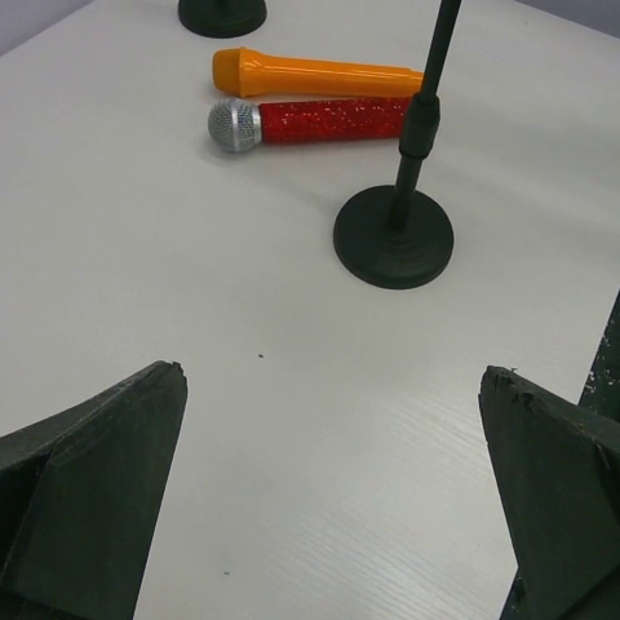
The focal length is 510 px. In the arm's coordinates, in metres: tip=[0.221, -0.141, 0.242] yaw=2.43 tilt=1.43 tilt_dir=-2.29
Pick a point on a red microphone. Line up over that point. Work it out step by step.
Red microphone: pixel (315, 123)
Spot straight below the gripper: (323, 517)
Offset right in the image ≈ -0.012 m
Offset up in the image ≈ 0.357 m
Image right, in the arm's axes = (cos(yaw), sin(yaw)) = (cos(2.43), sin(2.43)) = (-0.757, 0.653)
Image up, in the arm's axes = (-sin(yaw), cos(yaw)) = (-0.653, -0.757)
Move = offset right × image right + offset up × image up = -0.012 × (-0.757, 0.653) + 0.357 × (-0.653, -0.757) = (-0.224, -0.278) m
Target = tip + move = (0.221, -0.141) + (-0.224, -0.278) = (-0.003, -0.419) m
Distance to move = √((-0.224)² + (-0.278)²) = 0.357 m
Lined up to begin with (within 0.02 m)? 0.357 ≥ 0.02, so no
